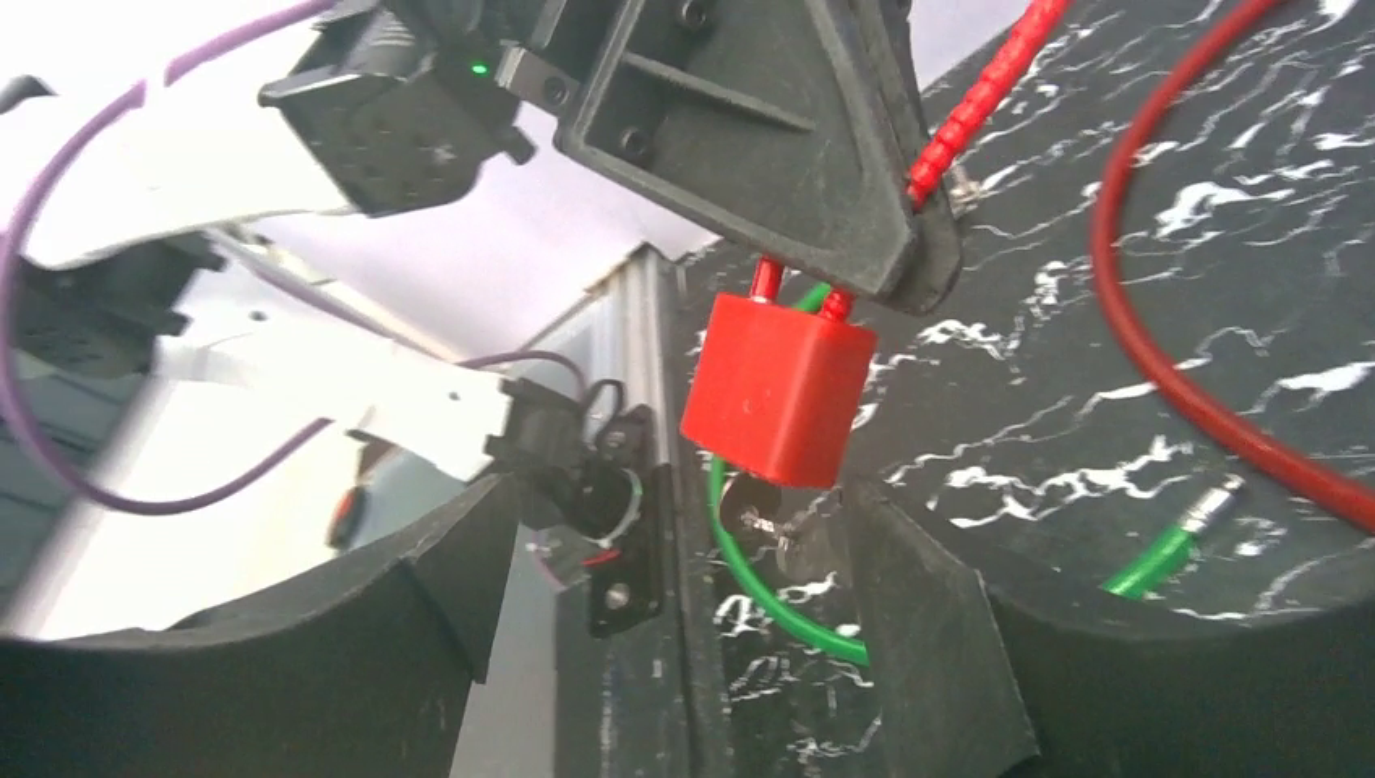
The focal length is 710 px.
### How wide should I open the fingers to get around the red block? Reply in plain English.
Edge to edge, the red block spans 3.2cm.

